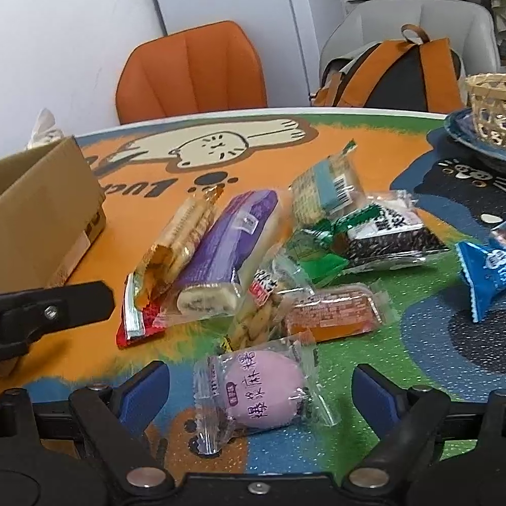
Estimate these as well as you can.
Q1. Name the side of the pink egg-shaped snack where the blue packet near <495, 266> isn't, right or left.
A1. left

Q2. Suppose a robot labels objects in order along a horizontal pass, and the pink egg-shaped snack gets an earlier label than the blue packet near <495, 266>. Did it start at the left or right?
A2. left

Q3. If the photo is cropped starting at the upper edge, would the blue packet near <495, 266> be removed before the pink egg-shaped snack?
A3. yes

